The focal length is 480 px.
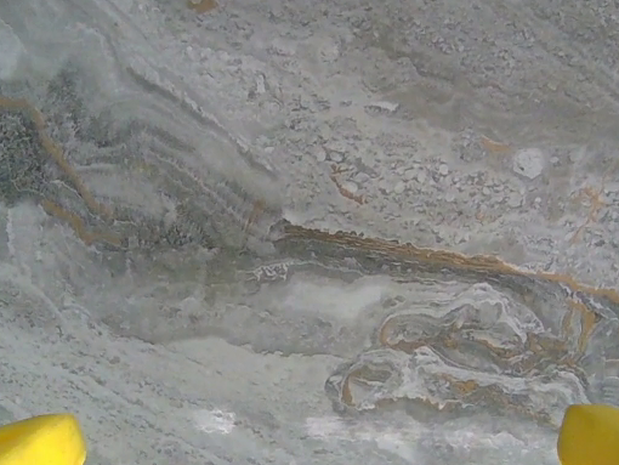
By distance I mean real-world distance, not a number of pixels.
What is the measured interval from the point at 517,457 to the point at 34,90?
22.1cm

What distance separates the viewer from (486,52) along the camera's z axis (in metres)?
0.16

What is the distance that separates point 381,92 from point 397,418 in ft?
0.39

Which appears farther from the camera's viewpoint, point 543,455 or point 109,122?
point 543,455

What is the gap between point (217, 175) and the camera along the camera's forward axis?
0.538ft

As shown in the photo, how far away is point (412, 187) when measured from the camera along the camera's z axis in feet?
0.54

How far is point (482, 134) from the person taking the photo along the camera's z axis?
6.38 inches

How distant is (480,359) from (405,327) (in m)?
0.03

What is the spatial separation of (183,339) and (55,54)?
0.346ft

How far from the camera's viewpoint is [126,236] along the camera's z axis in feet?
0.55

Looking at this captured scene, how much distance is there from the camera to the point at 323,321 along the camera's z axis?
0.17 meters

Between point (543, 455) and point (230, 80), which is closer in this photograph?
point (230, 80)

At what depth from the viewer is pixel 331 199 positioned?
0.543 ft

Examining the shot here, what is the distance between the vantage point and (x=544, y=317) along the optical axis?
17.3 centimetres

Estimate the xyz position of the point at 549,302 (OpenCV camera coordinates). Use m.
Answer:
(0.088, 0.026, 0.172)

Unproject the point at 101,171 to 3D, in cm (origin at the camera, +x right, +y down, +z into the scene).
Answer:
(-7.1, -2.1, 16.4)

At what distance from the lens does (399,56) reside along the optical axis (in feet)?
0.52

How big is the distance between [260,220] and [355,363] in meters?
0.06

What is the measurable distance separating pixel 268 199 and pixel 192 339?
5.9 centimetres

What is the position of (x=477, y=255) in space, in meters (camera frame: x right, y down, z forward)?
(0.060, 0.008, 0.169)
